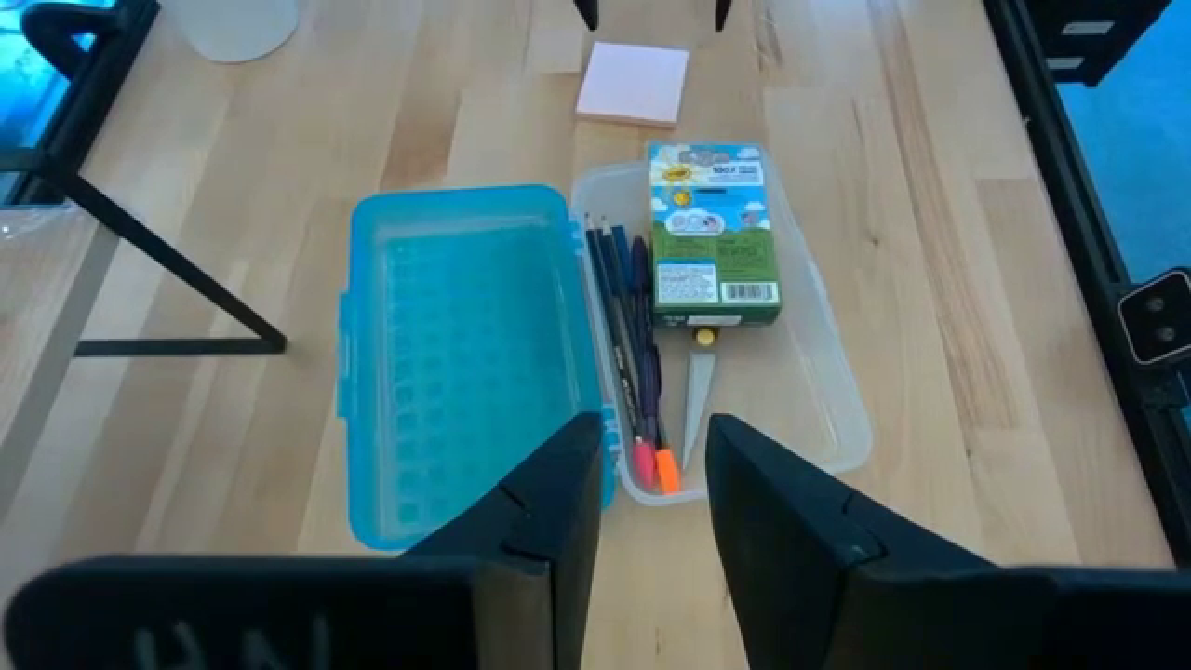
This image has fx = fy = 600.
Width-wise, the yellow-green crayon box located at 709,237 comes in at 7.2 cm.
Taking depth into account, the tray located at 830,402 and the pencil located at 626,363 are 12.2 cm apart.
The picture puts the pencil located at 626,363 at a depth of 35.9 cm.
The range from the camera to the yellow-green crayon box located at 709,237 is 35.8 cm.
